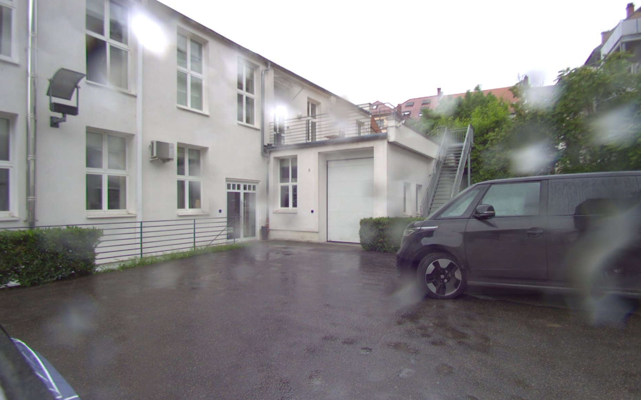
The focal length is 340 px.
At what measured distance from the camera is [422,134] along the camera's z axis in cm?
1503

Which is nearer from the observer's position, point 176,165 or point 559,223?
point 559,223

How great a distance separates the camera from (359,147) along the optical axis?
42.3 ft

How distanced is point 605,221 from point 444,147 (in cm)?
1431

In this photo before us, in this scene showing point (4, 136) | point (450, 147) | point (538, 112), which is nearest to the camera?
point (4, 136)

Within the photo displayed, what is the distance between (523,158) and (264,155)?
37.9 feet

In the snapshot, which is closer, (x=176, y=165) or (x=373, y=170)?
(x=176, y=165)

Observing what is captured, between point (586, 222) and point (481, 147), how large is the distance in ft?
56.9

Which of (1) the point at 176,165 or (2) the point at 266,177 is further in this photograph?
(2) the point at 266,177

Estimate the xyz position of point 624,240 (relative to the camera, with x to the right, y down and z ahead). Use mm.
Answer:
(3899, 503, 4452)

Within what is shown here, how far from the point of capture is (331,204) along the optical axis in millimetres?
14346

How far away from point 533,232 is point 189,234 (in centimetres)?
1031

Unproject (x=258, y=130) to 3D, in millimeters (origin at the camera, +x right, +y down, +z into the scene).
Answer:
(-2746, -2982, 14895)

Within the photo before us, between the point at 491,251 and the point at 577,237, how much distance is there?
3.43 ft

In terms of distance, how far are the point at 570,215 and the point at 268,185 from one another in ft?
39.0

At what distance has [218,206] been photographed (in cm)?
1293

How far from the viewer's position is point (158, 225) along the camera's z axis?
10814mm

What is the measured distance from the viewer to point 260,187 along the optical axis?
1500cm

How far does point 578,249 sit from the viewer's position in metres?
4.63

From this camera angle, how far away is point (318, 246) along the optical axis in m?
12.8

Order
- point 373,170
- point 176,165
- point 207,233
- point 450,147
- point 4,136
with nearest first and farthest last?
1. point 4,136
2. point 176,165
3. point 207,233
4. point 373,170
5. point 450,147

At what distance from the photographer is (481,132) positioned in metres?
20.7

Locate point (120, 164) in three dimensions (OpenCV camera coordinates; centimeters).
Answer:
(-718, -122, 1204)
